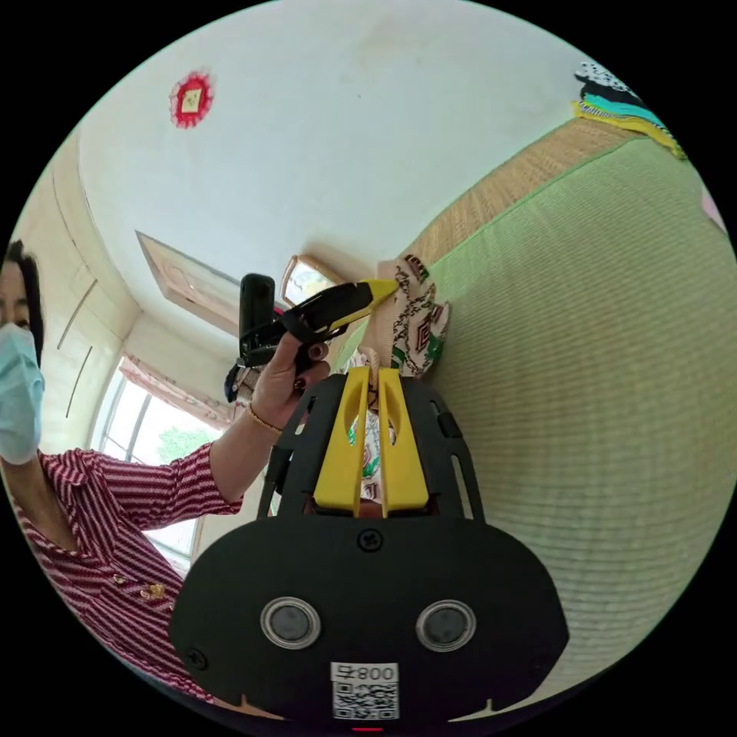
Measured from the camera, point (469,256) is 0.33m away.
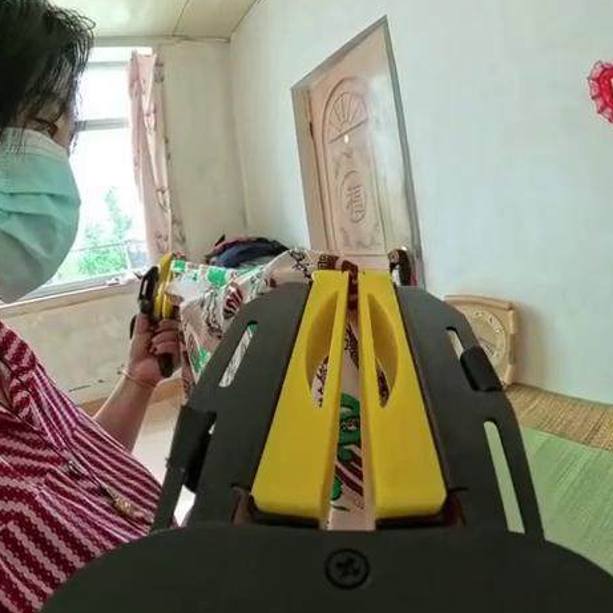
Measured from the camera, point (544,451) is 1.05m away.
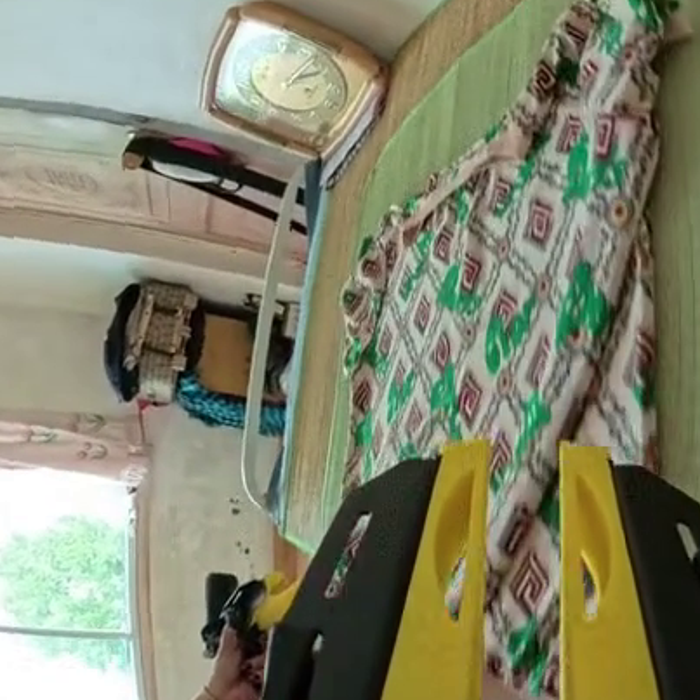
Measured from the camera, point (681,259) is 0.30m away.
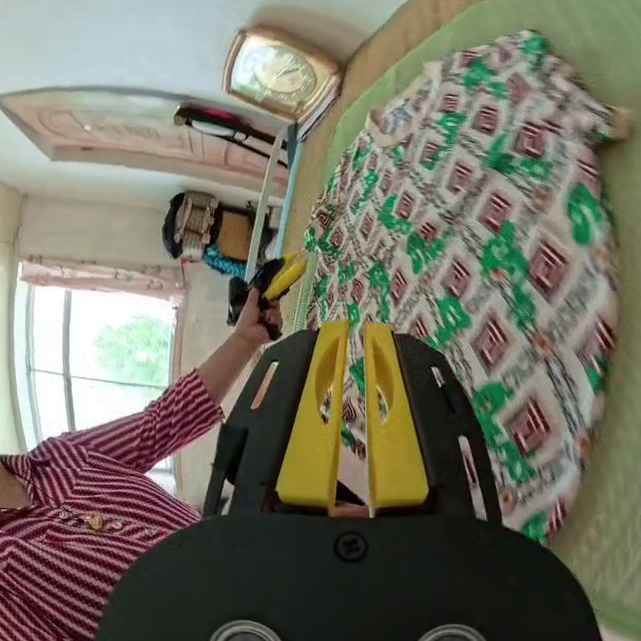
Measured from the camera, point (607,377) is 0.16m away.
